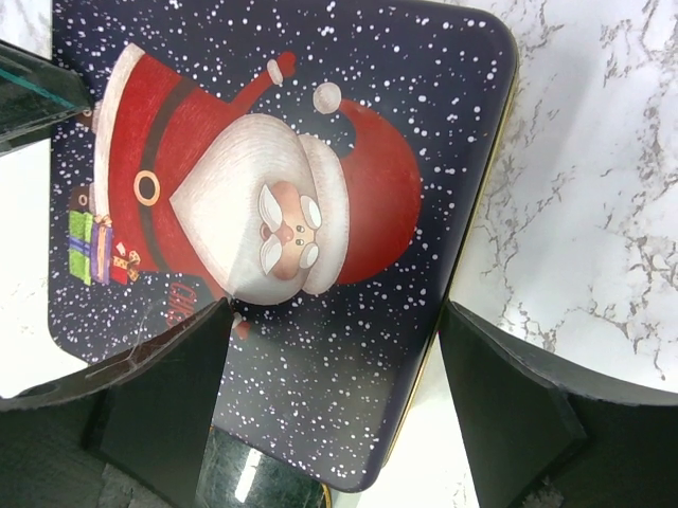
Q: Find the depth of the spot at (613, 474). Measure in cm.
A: The camera sees the spot at (613, 474) at a depth of 5.8 cm.
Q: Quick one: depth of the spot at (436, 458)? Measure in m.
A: The range from the camera to the spot at (436, 458) is 0.204 m.
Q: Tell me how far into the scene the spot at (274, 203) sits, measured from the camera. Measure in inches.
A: Relative to the camera, the spot at (274, 203) sits at a depth of 5.5 in.
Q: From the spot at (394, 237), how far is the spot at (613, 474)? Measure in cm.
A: Between the spot at (394, 237) and the spot at (613, 474), the distance is 8.3 cm.
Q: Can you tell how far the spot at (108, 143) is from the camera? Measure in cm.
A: From the viewpoint of this photo, the spot at (108, 143) is 16.0 cm away.
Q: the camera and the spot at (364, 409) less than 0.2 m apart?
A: Yes
